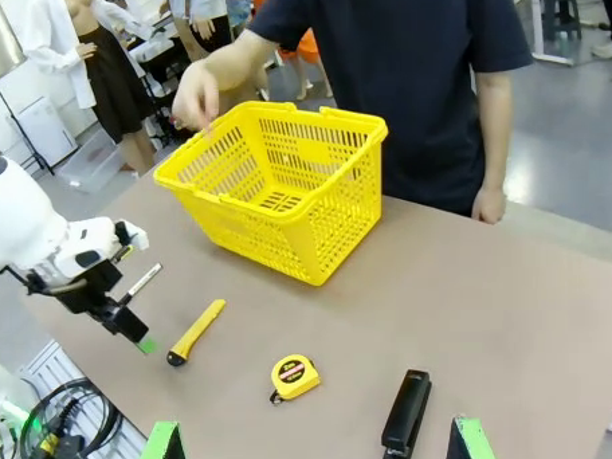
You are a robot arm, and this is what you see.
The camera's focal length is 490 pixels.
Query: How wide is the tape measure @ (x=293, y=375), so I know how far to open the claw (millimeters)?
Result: 60 mm
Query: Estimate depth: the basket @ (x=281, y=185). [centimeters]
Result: 99.4 cm
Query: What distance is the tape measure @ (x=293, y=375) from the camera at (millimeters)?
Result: 669 mm
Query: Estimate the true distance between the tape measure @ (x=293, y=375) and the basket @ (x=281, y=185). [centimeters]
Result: 46.2 cm
